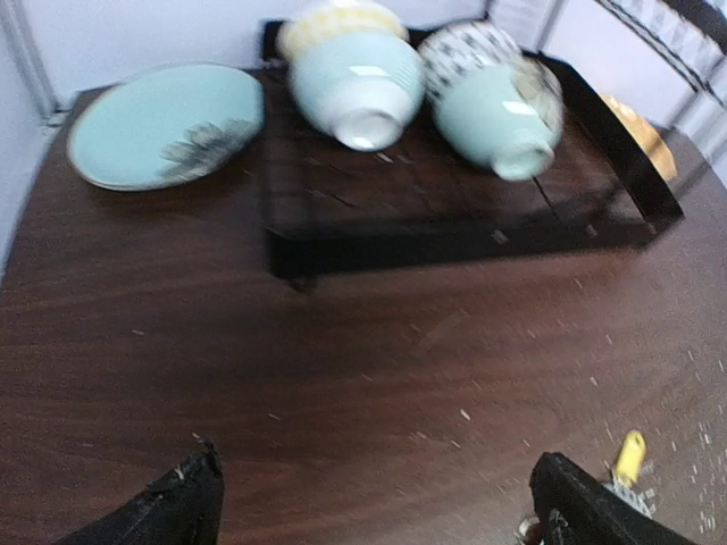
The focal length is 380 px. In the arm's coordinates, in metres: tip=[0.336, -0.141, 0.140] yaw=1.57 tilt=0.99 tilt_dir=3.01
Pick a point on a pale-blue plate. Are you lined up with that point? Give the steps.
Pale-blue plate: at (170, 125)
Spot straight below the gripper: (338, 485)
Offset right in the picture: about -0.181 m
Offset up in the picture: about 0.287 m
Picture right, in the arm's axes = (cos(yaw), sin(yaw)) = (cos(1.57), sin(1.57)) = (0.001, 1.000)
Picture up, in the arm's axes = (-sin(yaw), cos(yaw)) = (-1.000, 0.001)
Move = offset right * picture right + offset up * picture up = -0.181 * (0.001, 1.000) + 0.287 * (-1.000, 0.001) = (-0.287, -0.181) m
Target = tip + move = (0.336, -0.141) + (-0.287, -0.181) = (0.049, -0.322) m
Distance to move = sqrt((-0.287)^2 + (-0.181)^2) = 0.339 m
Lined up (within 0.02 m)? 0.339 >= 0.02, so no
